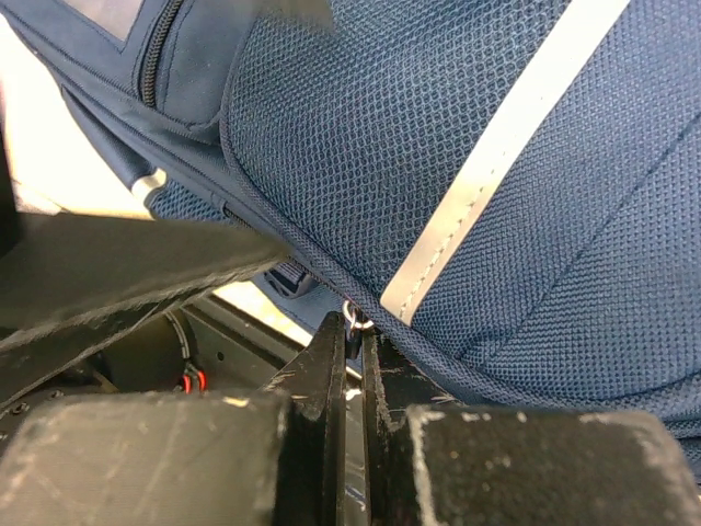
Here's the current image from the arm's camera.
(1) the spot at pixel (82,238) further from lens than the spot at pixel (38,340)
Solution: Yes.
(2) The spot at pixel (478,170) is how far from the camera? (Unit: inches) Leave out the unit.
Solution: 4.7
(3) How far is the spot at pixel (223,317) from where the picture was taken? (Unit: inches) Leave out the unit.
Solution: 11.1
(4) What depth does the camera see the spot at pixel (231,351) at? (Unit: inches) Leave out the unit.
Solution: 10.8
(5) Quick one: depth of the spot at pixel (536,109)? (Unit: inches) Leave out the unit.
Solution: 4.5
